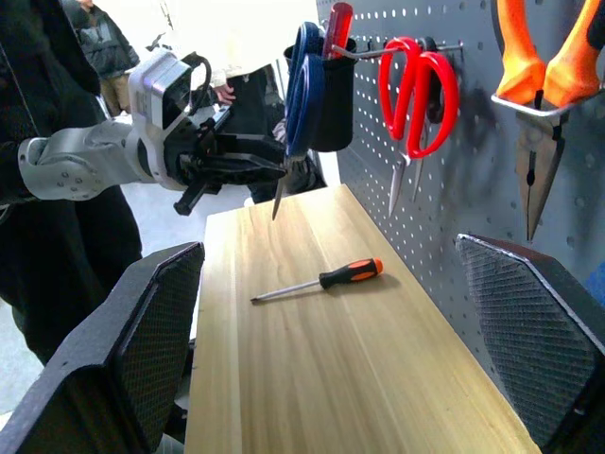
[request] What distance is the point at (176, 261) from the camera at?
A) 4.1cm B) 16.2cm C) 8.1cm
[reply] C) 8.1cm
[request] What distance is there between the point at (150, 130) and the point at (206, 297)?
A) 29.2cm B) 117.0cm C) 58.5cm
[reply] A) 29.2cm
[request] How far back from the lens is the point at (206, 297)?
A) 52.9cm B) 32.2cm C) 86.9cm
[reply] A) 52.9cm
